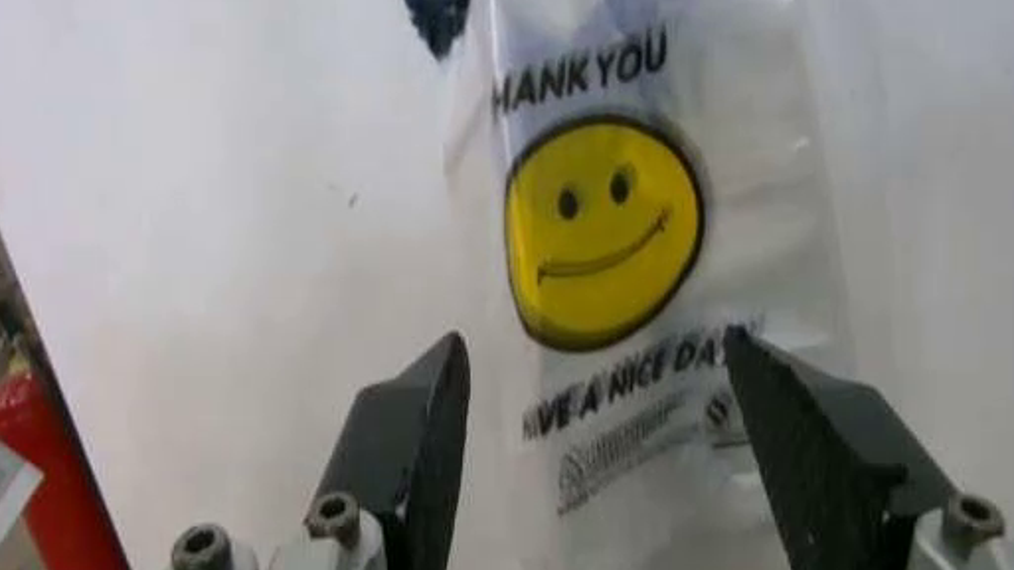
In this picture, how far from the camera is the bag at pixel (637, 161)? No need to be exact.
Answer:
The bag at pixel (637, 161) sits about 44 centimeters away.
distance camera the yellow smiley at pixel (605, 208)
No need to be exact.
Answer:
Depth: 44 centimeters.
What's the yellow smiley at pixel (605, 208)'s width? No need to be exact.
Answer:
Around 14 centimeters, I'd say.
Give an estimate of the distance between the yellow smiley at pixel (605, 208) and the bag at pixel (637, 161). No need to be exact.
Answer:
They're about 3 centimeters apart.
